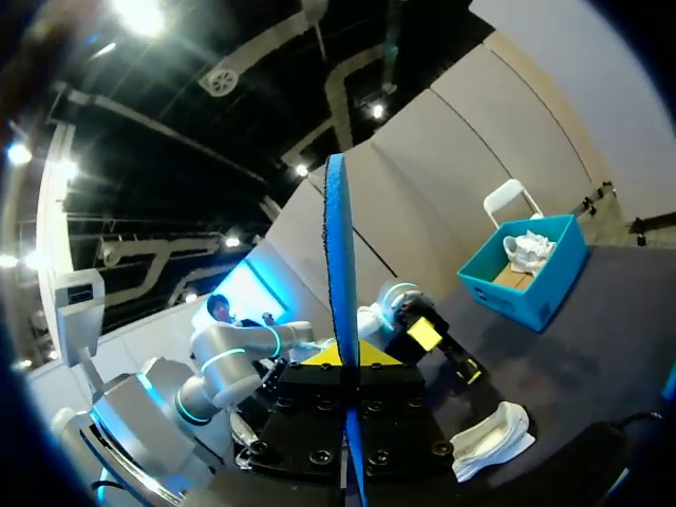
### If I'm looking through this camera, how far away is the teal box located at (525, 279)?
572 mm

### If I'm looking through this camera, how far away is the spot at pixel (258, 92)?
2721 mm

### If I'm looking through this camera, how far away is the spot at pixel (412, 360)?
336 mm

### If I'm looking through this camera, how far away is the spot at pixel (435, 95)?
1519 mm

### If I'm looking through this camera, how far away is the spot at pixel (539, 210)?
1335 mm

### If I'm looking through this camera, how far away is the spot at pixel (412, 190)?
1867 mm

